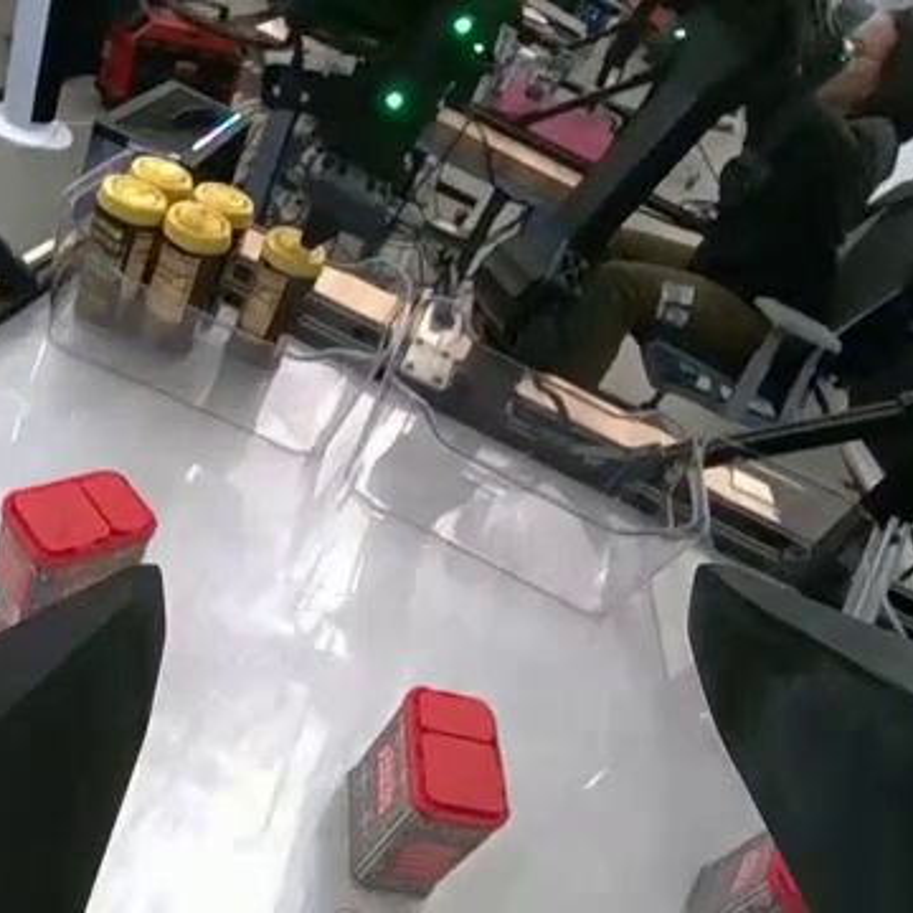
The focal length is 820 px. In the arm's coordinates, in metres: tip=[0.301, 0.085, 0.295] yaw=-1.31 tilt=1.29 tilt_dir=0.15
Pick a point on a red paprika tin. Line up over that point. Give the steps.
Red paprika tin: pixel (424, 777)
Going straight down, the gripper lands: below the image
Offset right in the image ~ 0.102 m
Offset up in the image ~ 0.128 m
Image right, in the arm's axes = (cos(yaw), sin(yaw)) = (cos(-1.31), sin(-1.31)) = (0.258, -0.966)
Image up, in the arm's axes = (-sin(yaw), cos(yaw)) = (0.966, 0.258)
Move = offset right * image right + offset up * image up = 0.102 * (0.258, -0.966) + 0.128 * (0.966, 0.258) = (0.150, -0.066) m
New position = tip + move = (0.301, 0.085) + (0.150, -0.066) = (0.451, 0.019) m
Distance to move = sqrt(0.150**2 + (-0.066)**2) = 0.164 m
Lined up before moving (within 0.02 m)? 0.164 >= 0.02, so no
